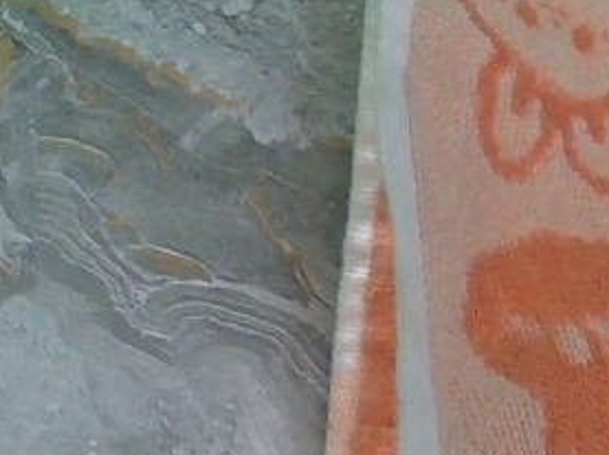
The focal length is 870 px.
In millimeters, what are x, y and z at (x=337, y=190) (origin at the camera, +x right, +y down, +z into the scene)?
(7, -8, 189)

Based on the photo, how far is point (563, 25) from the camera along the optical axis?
0.604 ft

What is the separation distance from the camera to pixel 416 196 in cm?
17.8

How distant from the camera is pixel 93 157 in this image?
18.7cm

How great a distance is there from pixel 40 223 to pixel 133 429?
46mm

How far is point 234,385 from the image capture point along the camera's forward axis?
0.604 ft

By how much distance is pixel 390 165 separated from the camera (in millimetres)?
181

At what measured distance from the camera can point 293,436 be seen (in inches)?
7.23

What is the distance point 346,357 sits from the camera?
0.18 m

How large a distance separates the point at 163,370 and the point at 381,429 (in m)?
0.05

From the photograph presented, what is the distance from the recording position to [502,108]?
0.596 ft

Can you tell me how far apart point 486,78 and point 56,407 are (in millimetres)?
112

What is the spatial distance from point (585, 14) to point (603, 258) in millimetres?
52

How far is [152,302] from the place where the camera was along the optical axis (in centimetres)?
18.5

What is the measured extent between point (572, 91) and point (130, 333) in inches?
4.17

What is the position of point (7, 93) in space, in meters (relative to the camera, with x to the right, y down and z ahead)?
(-0.059, -0.026, 0.187)

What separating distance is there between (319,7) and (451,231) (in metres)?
0.06

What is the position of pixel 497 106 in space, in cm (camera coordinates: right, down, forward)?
(4.1, -2.5, 18.2)
